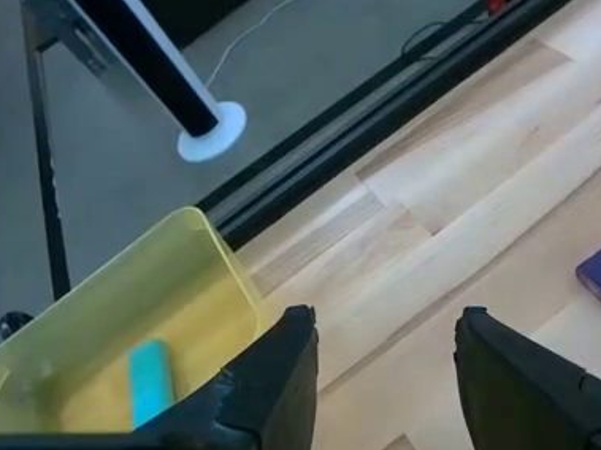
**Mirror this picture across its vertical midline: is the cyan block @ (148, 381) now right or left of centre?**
Right.

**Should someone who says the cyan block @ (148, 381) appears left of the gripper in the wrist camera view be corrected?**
No.

